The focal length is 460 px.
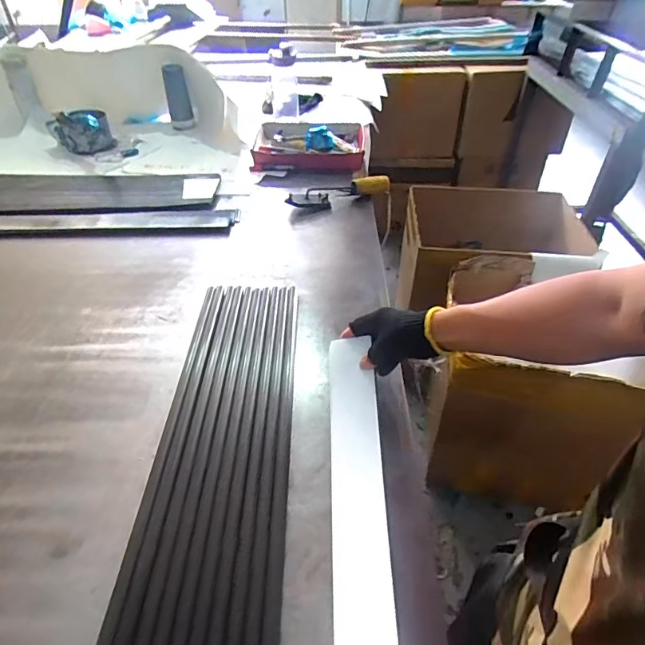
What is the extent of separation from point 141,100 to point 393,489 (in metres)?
1.57

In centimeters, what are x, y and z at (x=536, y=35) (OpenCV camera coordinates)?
(82.9, -111.0, 176.7)

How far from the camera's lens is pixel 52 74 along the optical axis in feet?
4.92

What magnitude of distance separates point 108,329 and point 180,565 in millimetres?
447

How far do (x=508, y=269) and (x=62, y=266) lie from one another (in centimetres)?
114.9

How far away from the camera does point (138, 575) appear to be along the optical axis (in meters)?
0.47

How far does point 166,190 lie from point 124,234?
0.21 m

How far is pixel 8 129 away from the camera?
150.7 cm

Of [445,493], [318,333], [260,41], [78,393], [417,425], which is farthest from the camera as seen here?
[260,41]

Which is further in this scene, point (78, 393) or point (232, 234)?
point (232, 234)

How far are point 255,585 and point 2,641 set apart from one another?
0.813 ft

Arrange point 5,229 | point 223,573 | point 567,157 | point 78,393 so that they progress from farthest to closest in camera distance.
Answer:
point 567,157
point 5,229
point 78,393
point 223,573

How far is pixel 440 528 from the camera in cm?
135.5

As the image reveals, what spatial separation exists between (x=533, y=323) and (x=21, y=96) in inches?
65.91

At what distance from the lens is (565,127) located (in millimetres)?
1998

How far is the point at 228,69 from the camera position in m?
1.95

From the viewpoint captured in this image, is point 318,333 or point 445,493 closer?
point 318,333

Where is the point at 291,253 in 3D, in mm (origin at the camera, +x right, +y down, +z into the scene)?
(-64, -145, 958)

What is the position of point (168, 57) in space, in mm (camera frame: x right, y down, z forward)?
(-470, -808, 1391)

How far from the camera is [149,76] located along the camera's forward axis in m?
1.48

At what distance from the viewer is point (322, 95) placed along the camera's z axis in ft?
5.78

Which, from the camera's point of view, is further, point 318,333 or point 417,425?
point 417,425

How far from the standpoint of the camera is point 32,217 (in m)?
1.06
